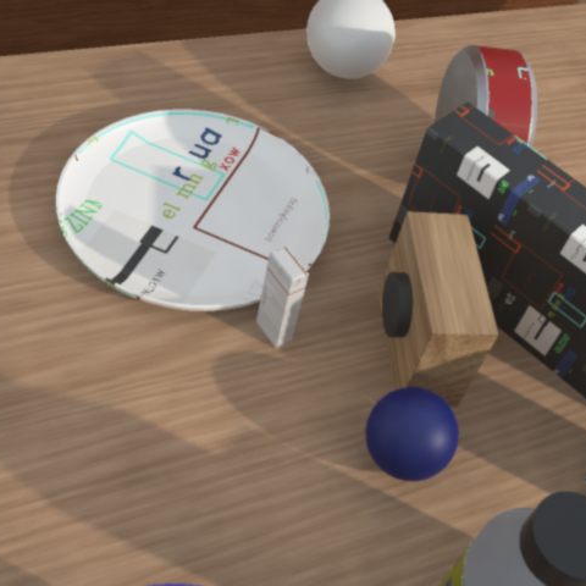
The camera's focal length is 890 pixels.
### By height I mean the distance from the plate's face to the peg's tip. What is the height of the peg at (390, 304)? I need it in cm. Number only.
0.7

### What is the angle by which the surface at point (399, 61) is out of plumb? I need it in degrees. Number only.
90

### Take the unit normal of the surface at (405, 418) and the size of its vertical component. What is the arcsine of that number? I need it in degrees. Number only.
66

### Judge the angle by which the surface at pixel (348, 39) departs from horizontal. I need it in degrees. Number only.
63

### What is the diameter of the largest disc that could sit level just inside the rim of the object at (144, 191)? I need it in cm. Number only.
14.2

